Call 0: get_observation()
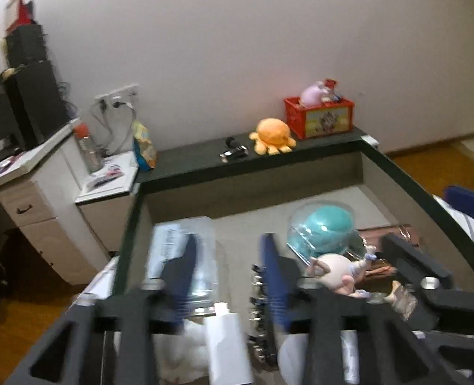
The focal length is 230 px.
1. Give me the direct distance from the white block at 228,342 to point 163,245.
4.2 inches
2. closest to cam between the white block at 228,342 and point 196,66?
The white block at 228,342
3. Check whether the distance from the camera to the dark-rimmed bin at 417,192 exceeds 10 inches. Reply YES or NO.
NO
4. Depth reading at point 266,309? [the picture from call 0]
5.8 inches
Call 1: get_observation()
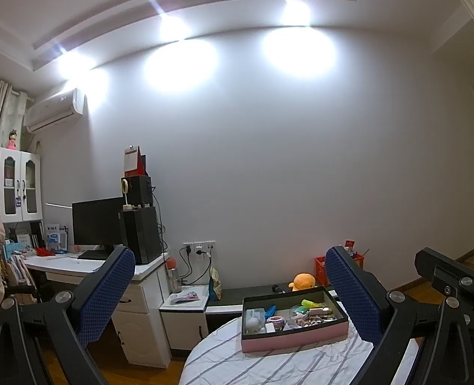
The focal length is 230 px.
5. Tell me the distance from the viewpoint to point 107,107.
68.7 inches
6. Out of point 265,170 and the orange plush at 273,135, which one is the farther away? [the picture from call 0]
The orange plush at 273,135
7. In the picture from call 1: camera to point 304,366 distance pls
15.4 inches
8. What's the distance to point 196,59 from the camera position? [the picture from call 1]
67.5 inches
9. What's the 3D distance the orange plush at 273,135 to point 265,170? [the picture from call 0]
29.3 inches
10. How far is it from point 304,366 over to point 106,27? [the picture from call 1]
93.4 inches
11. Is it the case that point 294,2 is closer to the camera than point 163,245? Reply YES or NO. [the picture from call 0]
NO
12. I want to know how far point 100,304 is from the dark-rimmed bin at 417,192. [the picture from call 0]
9.9 inches
